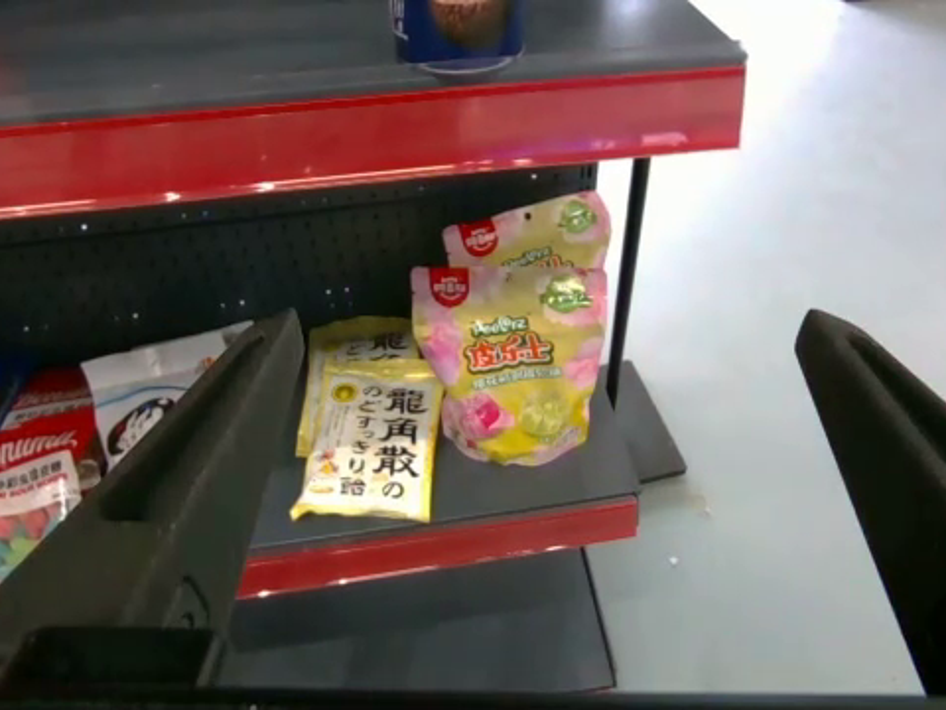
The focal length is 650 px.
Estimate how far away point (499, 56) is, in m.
0.314
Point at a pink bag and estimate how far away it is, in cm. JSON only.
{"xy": [509, 365], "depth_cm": 59.5}
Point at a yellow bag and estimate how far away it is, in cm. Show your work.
Pixel: (367, 444)
Edges: (318, 436), (434, 449)
Apparent size = √((434 − 318)² + (449 − 436)²) = 117 px
True size ≈ 11.8 cm
Depth = focal length × true size / apparent size = 650 × 11.8 / 117 = 65.6 cm
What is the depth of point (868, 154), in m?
1.910
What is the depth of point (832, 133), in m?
1.973
